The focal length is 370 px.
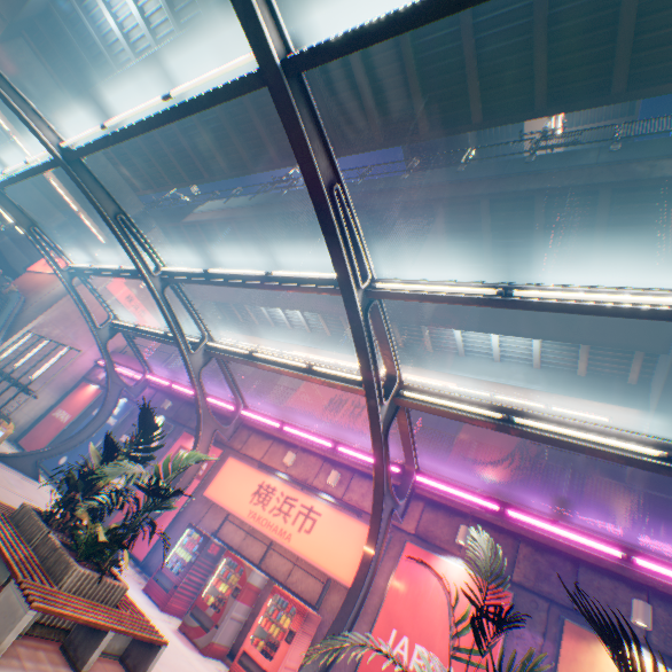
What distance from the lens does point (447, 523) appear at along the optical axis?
32.5ft

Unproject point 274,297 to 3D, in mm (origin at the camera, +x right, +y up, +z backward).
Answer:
(-3754, 2337, -22246)

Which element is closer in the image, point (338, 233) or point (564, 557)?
point (338, 233)

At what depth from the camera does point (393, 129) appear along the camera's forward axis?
13450mm

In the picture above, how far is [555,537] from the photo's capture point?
8153mm

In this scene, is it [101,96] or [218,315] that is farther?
[218,315]

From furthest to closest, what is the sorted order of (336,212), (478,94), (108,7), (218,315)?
1. (218,315)
2. (108,7)
3. (478,94)
4. (336,212)

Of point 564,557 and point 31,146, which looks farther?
point 31,146

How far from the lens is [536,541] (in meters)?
8.99

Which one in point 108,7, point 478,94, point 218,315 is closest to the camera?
point 478,94

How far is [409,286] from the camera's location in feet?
21.0

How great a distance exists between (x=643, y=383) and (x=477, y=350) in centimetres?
665

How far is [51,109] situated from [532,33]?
2370 cm

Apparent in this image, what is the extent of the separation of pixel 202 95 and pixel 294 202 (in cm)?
1449

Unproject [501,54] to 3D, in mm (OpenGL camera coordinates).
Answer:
(4634, 7893, -10438)

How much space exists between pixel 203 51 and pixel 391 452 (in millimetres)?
15215

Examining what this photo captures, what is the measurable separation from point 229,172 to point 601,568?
20.4 meters

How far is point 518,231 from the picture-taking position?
1373 cm

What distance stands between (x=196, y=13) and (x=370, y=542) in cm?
1844

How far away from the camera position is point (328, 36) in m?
10.6

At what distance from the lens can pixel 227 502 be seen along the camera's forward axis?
12.3 m

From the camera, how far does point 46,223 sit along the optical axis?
31.6m

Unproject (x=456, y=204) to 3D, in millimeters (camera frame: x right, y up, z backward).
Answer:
(4680, 5095, -14385)
